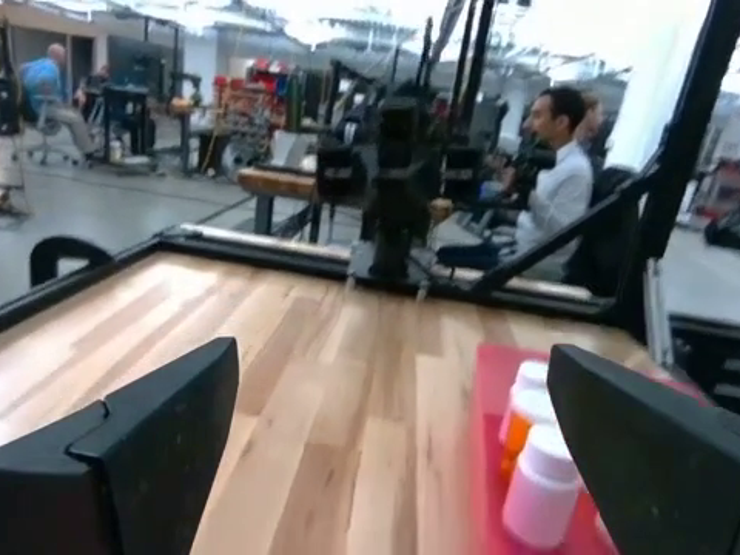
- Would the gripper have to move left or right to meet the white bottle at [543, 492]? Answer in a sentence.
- From the hand's current position, the white bottle at [543, 492] is to the right.
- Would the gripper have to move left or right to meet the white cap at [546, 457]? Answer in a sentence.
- From the hand's current position, the white cap at [546, 457] is to the right.
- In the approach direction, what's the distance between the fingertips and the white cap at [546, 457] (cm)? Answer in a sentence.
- Projected onto the approach axis, the distance from the fingertips to the white cap at [546, 457] comes to 15.7 cm.
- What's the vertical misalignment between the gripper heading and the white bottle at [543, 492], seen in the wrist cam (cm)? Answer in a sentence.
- The up/down move of the end effector in its own frame that lines it up with the white bottle at [543, 492] is 17.6 cm down.
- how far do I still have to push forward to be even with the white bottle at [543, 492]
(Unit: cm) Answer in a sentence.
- Moving straight along its axis, the tool tip reaches the level of the white bottle at [543, 492] after 15.2 cm.
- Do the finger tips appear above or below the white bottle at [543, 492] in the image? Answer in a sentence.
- The finger tips appear above the white bottle at [543, 492] in the image.
